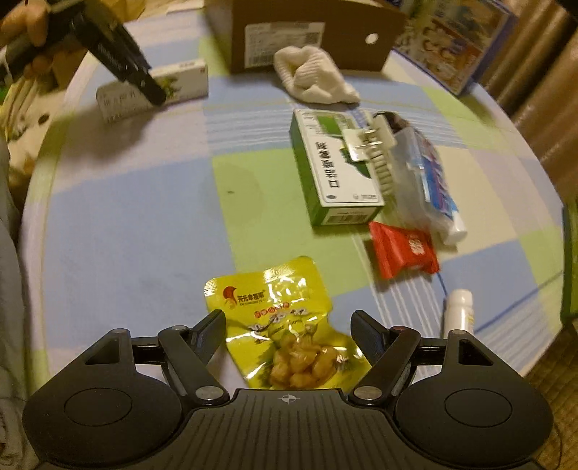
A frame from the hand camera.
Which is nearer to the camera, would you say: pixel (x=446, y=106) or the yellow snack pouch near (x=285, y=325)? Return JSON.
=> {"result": "yellow snack pouch near (x=285, y=325)"}
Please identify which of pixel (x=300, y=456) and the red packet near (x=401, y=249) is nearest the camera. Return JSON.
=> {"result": "pixel (x=300, y=456)"}
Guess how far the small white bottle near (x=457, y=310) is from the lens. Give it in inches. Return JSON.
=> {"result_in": 7}
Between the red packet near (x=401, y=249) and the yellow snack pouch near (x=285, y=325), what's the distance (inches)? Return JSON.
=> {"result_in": 4}
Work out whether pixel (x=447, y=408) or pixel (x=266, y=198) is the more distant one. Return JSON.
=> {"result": "pixel (x=266, y=198)"}
